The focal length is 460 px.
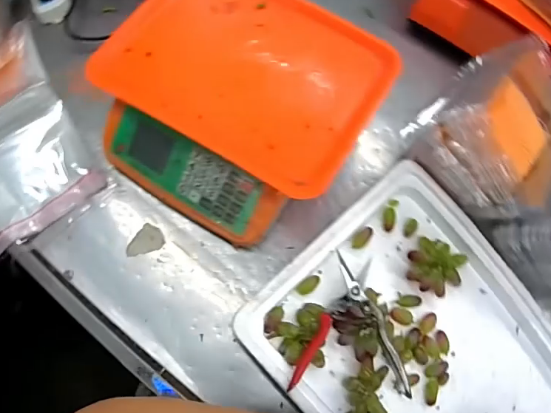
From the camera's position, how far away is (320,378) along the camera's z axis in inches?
19.01

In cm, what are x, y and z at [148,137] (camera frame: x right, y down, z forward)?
(-14.4, -8.3, 50.9)

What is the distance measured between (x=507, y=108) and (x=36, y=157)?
0.60 m

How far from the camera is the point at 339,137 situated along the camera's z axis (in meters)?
0.47

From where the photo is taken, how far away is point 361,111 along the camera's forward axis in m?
0.48

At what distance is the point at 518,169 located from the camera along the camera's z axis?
0.48 meters

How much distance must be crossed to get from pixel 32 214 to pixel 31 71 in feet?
0.78

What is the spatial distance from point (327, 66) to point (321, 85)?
0.03 metres

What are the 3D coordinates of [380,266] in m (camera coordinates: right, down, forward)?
(0.127, 0.069, 0.535)

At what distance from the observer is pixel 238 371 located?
0.49 metres

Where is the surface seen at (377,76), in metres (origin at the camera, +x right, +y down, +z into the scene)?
(0.117, -0.150, 0.494)

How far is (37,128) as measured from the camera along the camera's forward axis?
557 millimetres

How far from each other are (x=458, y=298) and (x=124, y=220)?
0.42m

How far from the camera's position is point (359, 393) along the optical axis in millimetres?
457

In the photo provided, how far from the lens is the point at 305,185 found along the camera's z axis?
17.74 inches

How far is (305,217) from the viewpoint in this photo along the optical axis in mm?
561
